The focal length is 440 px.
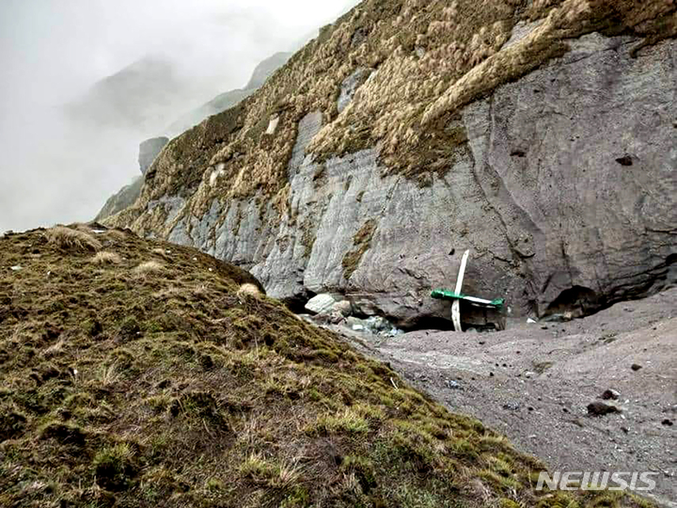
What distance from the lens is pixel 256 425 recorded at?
23.5 feet

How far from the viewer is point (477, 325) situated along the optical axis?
2409 centimetres

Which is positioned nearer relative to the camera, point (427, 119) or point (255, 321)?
point (255, 321)

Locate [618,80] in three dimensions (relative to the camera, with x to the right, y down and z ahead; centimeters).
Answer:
(1508, -935, 2350)

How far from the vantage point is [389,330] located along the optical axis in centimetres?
2628

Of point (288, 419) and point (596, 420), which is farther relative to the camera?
point (596, 420)

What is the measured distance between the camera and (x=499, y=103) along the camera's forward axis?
1064 inches

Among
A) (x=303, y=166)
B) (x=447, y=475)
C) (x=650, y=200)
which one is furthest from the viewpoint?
(x=303, y=166)

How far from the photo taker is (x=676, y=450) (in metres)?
10.2

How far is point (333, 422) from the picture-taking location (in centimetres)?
730

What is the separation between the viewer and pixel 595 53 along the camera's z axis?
80.8 ft

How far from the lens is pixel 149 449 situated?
634 cm

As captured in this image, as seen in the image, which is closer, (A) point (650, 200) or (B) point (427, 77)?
(A) point (650, 200)

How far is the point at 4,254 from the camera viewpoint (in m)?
14.2

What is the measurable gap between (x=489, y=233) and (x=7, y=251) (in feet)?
73.0

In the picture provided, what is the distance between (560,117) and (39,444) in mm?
27017

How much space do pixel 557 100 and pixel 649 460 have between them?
21.0 metres

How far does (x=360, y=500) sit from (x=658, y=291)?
19.2 metres

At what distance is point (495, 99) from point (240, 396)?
25710 millimetres

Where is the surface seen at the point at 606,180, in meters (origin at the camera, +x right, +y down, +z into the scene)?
(13.38, -3.69, 21.80)

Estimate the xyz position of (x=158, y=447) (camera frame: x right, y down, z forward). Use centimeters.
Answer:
(-264, 283, 639)

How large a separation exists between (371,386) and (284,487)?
451 centimetres

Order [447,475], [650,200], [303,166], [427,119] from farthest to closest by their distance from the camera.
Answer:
[303,166] → [427,119] → [650,200] → [447,475]
